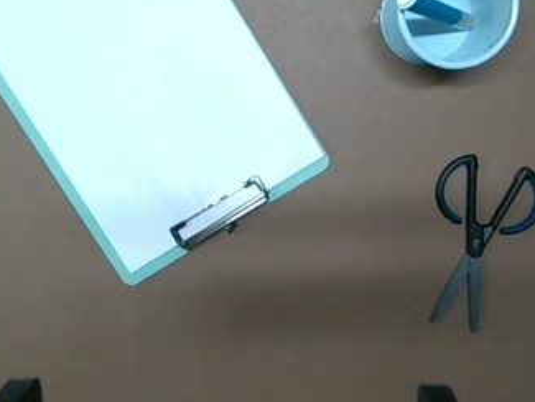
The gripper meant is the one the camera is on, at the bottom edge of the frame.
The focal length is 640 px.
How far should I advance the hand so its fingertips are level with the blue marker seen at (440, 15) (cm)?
The blue marker seen at (440, 15) is 35 cm ahead.

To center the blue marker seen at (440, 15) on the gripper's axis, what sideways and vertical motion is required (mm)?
To line the gripper up with the blue marker seen at (440, 15) in its own frame, it should move 142 mm to the right and 139 mm up.

